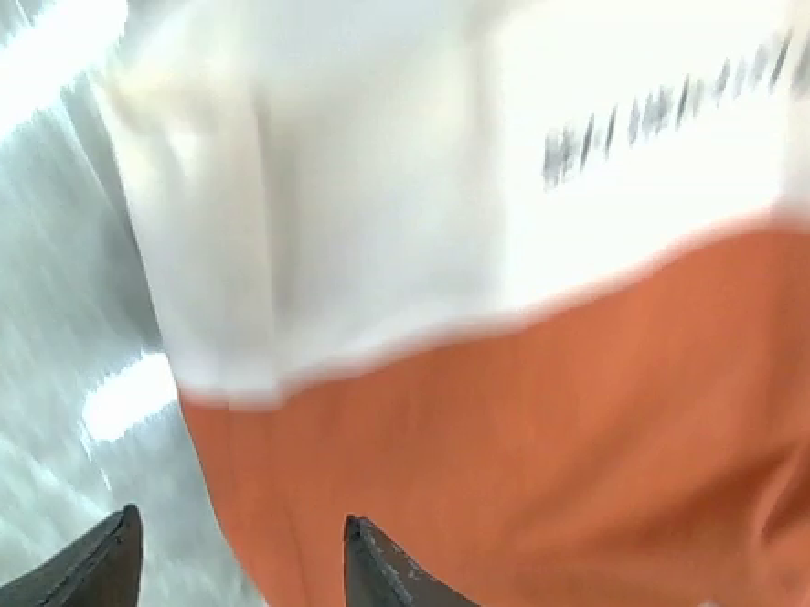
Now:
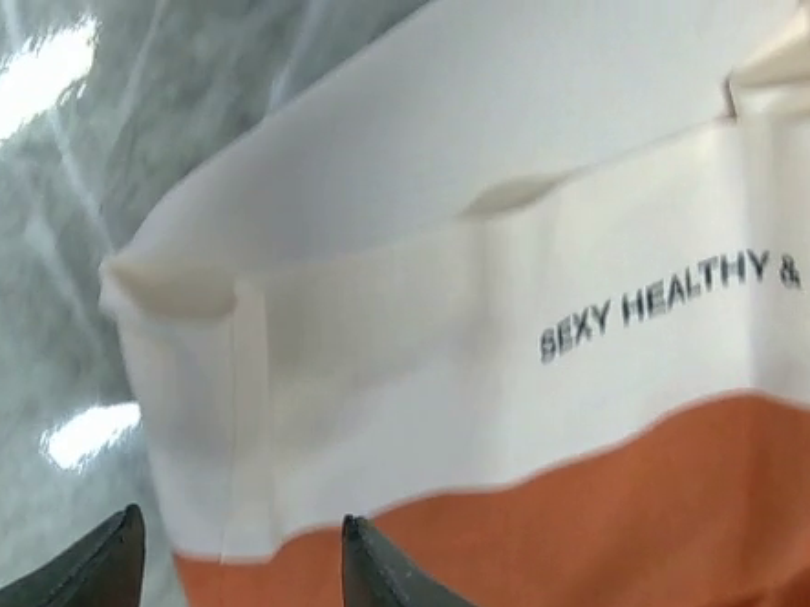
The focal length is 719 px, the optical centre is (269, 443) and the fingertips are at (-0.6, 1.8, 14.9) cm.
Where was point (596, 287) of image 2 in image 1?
[602, 90]
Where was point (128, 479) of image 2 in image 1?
[133, 322]
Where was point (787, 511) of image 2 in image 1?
out of view
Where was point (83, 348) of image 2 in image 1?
[84, 187]
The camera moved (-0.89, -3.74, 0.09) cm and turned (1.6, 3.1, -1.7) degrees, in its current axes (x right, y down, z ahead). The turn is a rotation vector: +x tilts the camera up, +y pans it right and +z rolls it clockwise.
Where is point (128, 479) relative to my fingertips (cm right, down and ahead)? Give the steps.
In image 1: (133, 322)
Lens distortion: small
With the camera's turn undone = (133, 322) rotated by (-1.6, -3.1, 1.7) degrees = (96, 337)
Disparity in y = 337 - 479 = -142 px
Pixels from centre = 337 - 443 = -106 px
Depth = (focal length * move down - pixels from centre * move ahead) / disparity = (719 * (-3.74) - (-106) * 0.09) / (-142) = (-2689.06 - (-9.54)) / (-142) = -2679.52 / (-142) = 18.9 cm
Right of the camera = (x - centre x) * depth / focal length = (128 - 269) * 18.9 / 719 = -3.7 cm
Down from the camera = (y - centre y) * depth / focal length = (479 - 443) * 18.9 / 719 = 0.9 cm
From the fingertips = (right, down, depth) - fingertips = (-3.7, 0.9, 18.9) - (-0.6, 1.8, 14.9) = (-3.1, -0.9, 4.0) cm
If I closed now, would that point be between the fingertips? no
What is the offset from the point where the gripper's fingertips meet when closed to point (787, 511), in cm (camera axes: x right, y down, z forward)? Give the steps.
In image 1: out of view, so can't triangulate
Depth ≈ 21.8 cm
Right of the camera ≈ 15.9 cm
Down from the camera ≈ 2.1 cm
From the fingertips = (right, down, depth) - fingertips = (15.9, 2.1, 21.8) - (-0.6, 1.8, 14.9) = (16.5, 0.3, 6.9) cm
If I closed now, would that point be between the fingertips? no
